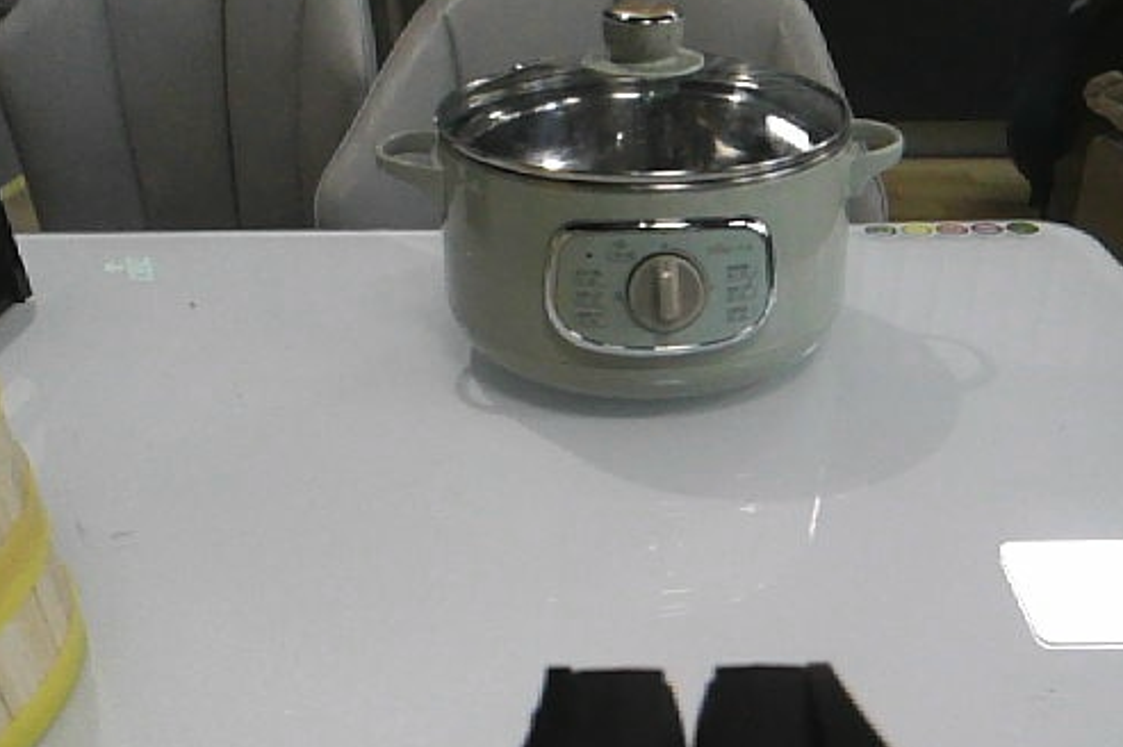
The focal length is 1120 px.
The physical width of the grey electric pot at (643,199) comes out to 255 millimetres.
From where the picture was taken, the grey electric pot at (643,199) is about 563 millimetres away.
